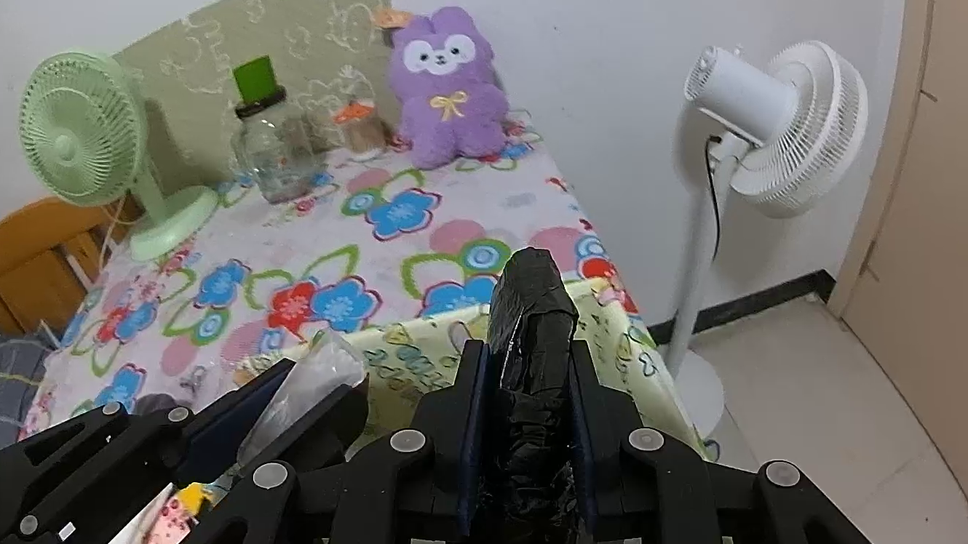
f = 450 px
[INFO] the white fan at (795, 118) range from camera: 52.9 centimetres
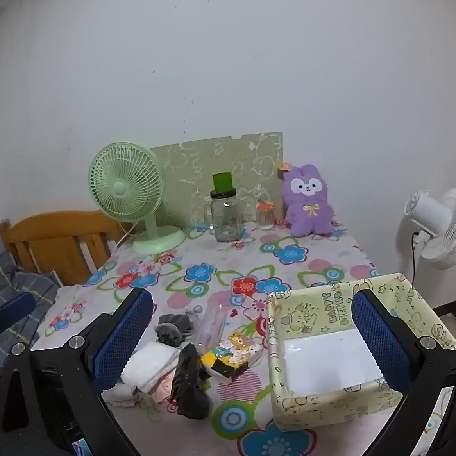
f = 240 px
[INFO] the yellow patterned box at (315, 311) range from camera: 29.7 centimetres
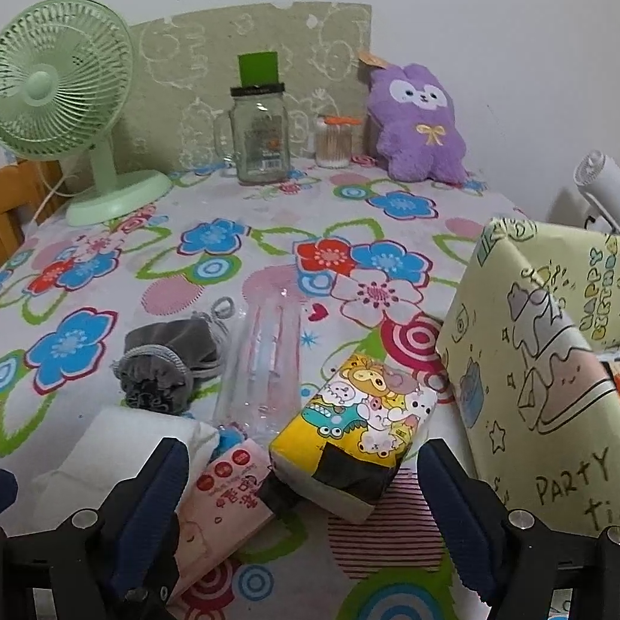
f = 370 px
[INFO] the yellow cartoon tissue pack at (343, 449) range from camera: 15.0 centimetres
